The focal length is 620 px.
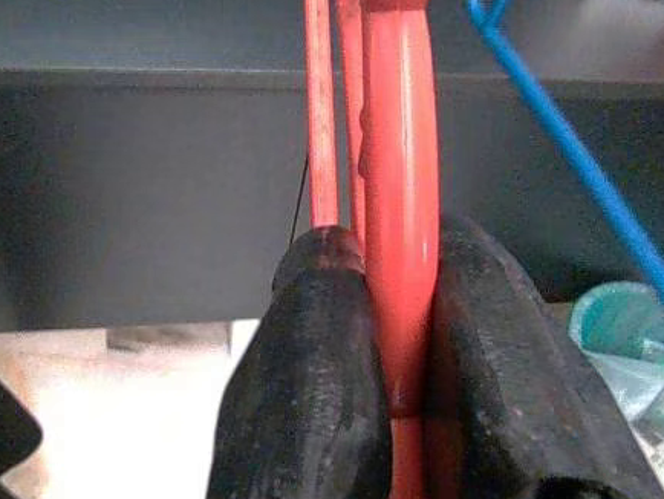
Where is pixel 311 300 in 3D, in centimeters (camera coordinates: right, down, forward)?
(-0.2, 0.6, 7.1)

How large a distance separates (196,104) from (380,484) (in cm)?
43.2

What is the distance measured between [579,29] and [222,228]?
360mm

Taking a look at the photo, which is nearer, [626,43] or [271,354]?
[271,354]

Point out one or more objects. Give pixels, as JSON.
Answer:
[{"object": "red hanger", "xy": [401, 207]}]

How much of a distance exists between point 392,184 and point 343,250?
0.014 metres

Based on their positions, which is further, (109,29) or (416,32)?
(109,29)

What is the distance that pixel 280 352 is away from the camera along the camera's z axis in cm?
6.4

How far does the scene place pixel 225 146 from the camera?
0.491 m

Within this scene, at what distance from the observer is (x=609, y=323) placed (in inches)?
31.16

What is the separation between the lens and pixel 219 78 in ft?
1.468

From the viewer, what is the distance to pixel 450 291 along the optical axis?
7.3 centimetres

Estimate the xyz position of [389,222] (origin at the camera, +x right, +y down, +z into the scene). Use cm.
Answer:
(0.7, -0.3, 7.4)

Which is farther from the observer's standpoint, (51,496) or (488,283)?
(51,496)

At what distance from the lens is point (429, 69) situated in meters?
0.077

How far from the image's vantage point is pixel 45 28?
452 mm

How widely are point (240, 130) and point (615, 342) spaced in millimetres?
578

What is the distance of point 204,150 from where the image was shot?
0.490 m
